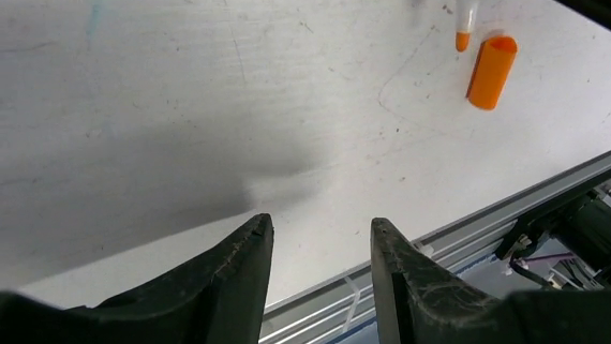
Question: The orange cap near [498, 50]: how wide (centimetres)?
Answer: Approximately 1.3 cm.

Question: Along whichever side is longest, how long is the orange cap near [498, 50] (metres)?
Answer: close to 0.031 m

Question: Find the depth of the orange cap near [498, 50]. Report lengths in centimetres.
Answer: Around 16.3 cm.

